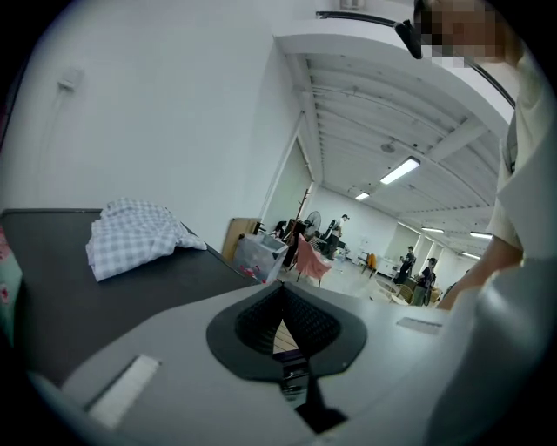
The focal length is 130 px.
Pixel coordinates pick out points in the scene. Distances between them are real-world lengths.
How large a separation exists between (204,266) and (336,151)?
10.547ft

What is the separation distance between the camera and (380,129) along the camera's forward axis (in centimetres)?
137.1

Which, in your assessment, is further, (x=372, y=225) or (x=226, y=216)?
(x=372, y=225)

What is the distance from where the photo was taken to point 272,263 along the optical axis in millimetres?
1346

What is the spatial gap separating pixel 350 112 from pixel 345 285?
352.4 cm

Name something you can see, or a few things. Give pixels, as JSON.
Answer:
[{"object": "cloth", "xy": [135, 245]}]

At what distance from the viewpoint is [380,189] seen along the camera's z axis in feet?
10.403

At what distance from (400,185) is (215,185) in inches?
144.90

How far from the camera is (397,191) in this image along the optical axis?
107.90 inches

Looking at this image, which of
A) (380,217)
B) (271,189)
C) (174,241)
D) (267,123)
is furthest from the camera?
(380,217)

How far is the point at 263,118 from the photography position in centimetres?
102.1

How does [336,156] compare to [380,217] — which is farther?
[380,217]

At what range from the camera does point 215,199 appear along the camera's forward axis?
96.5 cm

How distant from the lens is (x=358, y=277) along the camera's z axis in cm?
354.9

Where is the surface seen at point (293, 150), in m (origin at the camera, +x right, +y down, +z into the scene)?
(0.260, -1.304, 2.304)

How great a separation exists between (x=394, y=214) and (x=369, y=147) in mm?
3396

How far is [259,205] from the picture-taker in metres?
1.693

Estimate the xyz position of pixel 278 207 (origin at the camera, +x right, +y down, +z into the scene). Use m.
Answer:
(-0.041, -0.253, 2.844)
